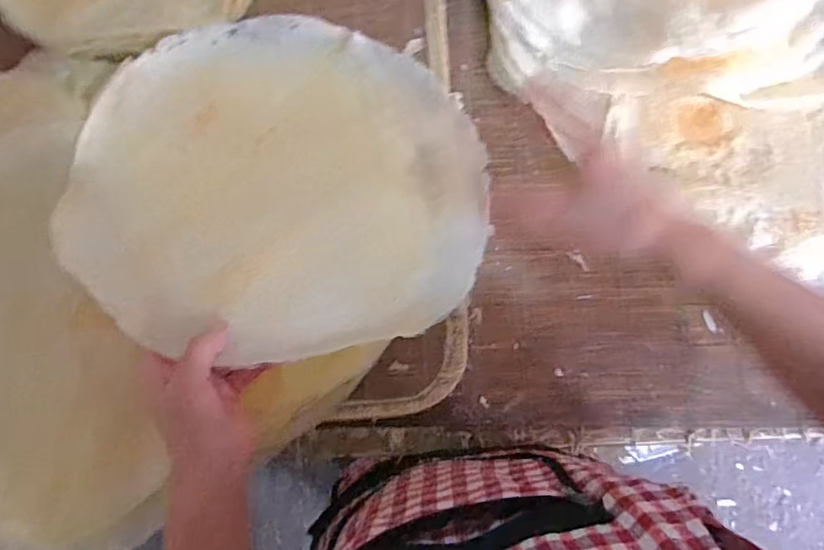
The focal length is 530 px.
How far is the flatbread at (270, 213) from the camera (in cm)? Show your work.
Edges: (53, 211), (489, 211)
Physical size ≈ 37.8 cm
Size in pixels = 489 - 53 = 436 px
Depth = focal length · physical size / size in pixels = 530 · 37.8 / 436 = 45.9 cm
